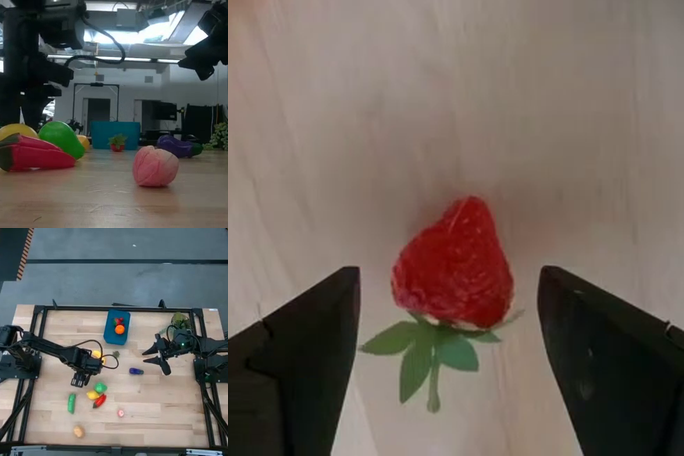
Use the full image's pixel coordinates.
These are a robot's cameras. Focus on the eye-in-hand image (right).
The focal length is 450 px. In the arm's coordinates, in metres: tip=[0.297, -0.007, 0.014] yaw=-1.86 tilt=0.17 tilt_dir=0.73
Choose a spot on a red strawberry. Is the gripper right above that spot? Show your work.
Red strawberry: pixel (452, 264)
Where the gripper would land: (453, 288)
Error right in the image ≈ -0.001 m
Error up in the image ≈ 0.009 m
Image right, in the arm's axes = (cos(yaw), sin(yaw)) = (cos(-1.86), sin(-1.86)) = (-0.285, -0.958)
Image up, in the arm's axes = (-sin(yaw), cos(yaw)) = (0.958, -0.285)
Move = error right * image right + error up * image up = -0.001 * (-0.285, -0.958) + 0.009 * (0.958, -0.285) = (0.009, -0.002) m
Goal = tip + move = (0.297, -0.007) + (0.009, -0.002) = (0.306, -0.009) m
Distance to move = sqrt(0.009^2 + (-0.002)^2) = 0.009 m
Lined up (within 0.02 m)? 0.009 < 0.02, so yes
